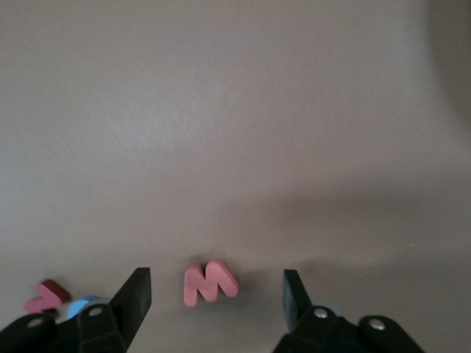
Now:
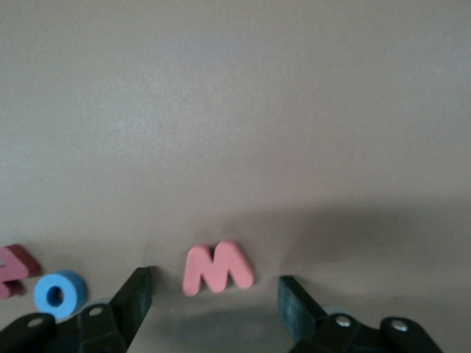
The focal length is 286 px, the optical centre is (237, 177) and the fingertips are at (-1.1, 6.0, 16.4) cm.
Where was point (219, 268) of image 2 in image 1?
[210, 282]
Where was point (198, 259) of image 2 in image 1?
[193, 277]
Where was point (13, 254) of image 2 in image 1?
[46, 287]
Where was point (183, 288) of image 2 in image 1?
[184, 301]
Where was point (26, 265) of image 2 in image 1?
[58, 295]
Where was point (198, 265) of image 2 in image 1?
[194, 282]
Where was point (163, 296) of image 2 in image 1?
[170, 308]
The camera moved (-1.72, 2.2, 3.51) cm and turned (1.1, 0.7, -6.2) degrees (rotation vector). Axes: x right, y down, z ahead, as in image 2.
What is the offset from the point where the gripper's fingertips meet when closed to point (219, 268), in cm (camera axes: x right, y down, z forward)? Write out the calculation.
In image 1: (210, 282)
Lens distortion: small
With the camera's turn undone = (210, 282) rotated by (-1.1, -0.7, 6.2) degrees = (195, 285)
Shift in x = 195 - 219 = -24 px
Pixels from centre = 195 - 237 = -42 px
Depth = (focal length × move right - pixels from centre × move ahead) / shift = (286 × (-1.72) - (-42) × 3.51) / (-24) = (-491.92 - (-147.42)) / (-24) = -344.5 / (-24) = 14.4 cm
Right of the camera = (x - centre x) × depth / focal length = (219 - 237) × 14.4 / 286 = -0.9 cm
Down from the camera = (y - centre y) × depth / focal length = (268 - 177) × 14.4 / 286 = 4.6 cm
From the fingertips = (right, down, depth) - fingertips = (-0.9, 4.6, 14.4) - (-1.1, 6.0, 16.4) = (0.2, -1.4, -2.0) cm
Between the fingers? maybe
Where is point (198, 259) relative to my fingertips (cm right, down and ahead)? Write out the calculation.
In image 1: (193, 277)
Lens distortion: small
With the camera's turn undone = (193, 277) rotated by (-1.1, -0.7, 6.2) degrees = (178, 278)
Shift in x = 178 - 198 = -20 px
Pixels from centre = 178 - 237 = -59 px
Depth = (focal length × move right - pixels from centre × move ahead) / shift = (286 × (-1.72) - (-59) × 3.51) / (-20) = (-491.92 - (-207.09)) / (-20) = -284.83 / (-20) = 14.2 cm
Right of the camera = (x - centre x) × depth / focal length = (198 - 237) × 14.2 / 286 = -1.9 cm
Down from the camera = (y - centre y) × depth / focal length = (259 - 177) × 14.2 / 286 = 4.1 cm
From the fingertips = (right, down, depth) - fingertips = (-1.9, 4.1, 14.2) - (-1.1, 6.0, 16.4) = (-0.8, -1.9, -2.2) cm
Between the fingers? no
